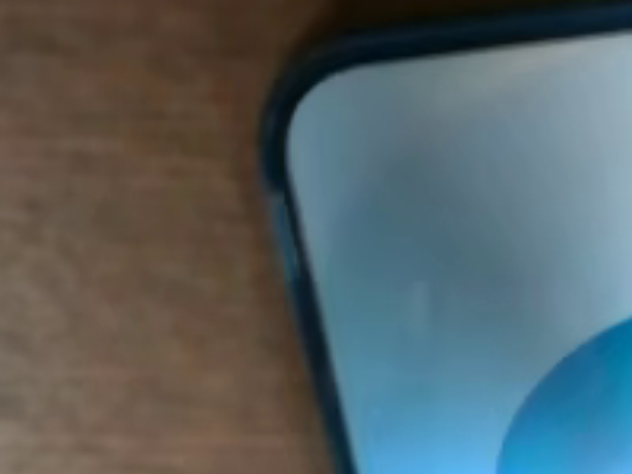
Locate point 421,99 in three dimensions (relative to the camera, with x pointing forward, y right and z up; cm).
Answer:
(8.5, 0.9, 1.1)

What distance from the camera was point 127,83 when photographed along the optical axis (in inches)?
3.80

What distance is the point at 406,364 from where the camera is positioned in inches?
3.81

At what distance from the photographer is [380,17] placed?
92 mm

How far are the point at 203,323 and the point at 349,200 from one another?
0.025 metres

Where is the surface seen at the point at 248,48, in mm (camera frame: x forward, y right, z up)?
(94, -5, 16)

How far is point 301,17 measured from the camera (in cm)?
9.3

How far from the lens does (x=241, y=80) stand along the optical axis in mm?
96

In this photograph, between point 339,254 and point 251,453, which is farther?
point 251,453

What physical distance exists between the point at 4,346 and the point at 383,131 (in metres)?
0.048

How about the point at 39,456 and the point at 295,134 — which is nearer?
the point at 295,134

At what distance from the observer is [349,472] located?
0.107 meters

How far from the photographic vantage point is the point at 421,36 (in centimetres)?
8.7

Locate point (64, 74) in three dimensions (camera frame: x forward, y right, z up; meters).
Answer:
(0.097, -0.021, 0.014)

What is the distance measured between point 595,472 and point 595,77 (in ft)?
0.132

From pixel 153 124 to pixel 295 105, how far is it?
0.016 metres

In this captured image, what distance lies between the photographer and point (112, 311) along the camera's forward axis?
107mm

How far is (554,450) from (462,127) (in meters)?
0.034

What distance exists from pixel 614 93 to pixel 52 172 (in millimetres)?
52

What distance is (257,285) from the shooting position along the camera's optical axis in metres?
0.105
